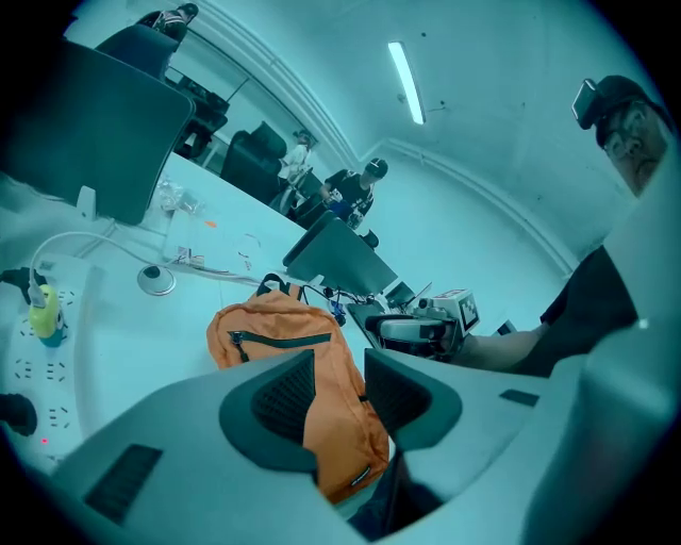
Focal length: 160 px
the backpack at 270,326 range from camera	206 millimeters
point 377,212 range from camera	2393 millimeters
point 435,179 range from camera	2113 millimeters
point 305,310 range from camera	257 millimeters
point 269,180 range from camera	1188 millimeters
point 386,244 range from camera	2240 millimeters
